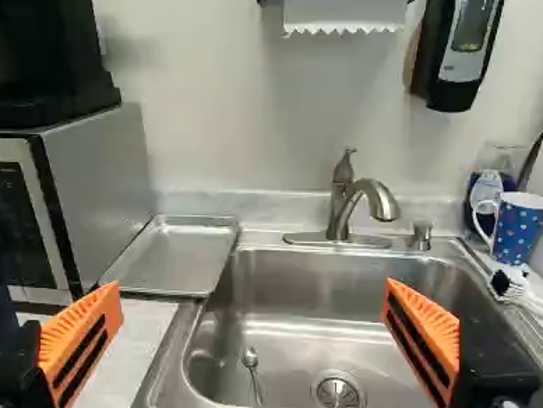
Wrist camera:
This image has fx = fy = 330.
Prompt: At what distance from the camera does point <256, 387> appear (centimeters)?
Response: Approx. 63.0 cm.

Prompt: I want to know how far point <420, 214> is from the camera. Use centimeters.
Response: Approx. 80.9 cm.

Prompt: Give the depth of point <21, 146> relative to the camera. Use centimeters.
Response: Approx. 40.0 cm.

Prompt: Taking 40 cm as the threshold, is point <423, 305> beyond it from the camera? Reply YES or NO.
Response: NO.

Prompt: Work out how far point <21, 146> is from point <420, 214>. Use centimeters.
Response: Approx. 79.5 cm.

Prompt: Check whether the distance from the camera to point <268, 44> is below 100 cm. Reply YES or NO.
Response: YES.

